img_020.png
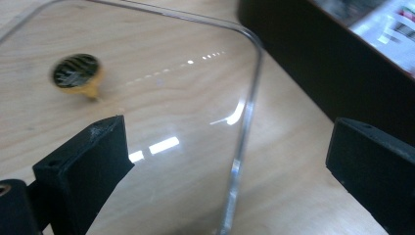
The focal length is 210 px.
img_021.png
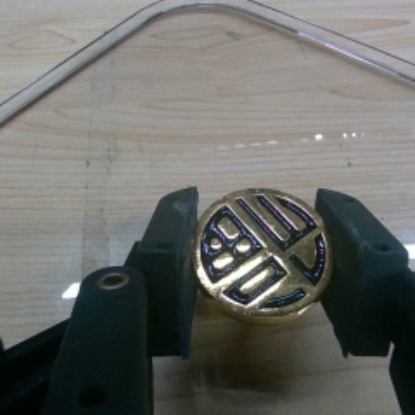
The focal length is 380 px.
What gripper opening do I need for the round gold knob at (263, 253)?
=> 0.027 metres
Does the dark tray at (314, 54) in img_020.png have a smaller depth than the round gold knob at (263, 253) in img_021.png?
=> no
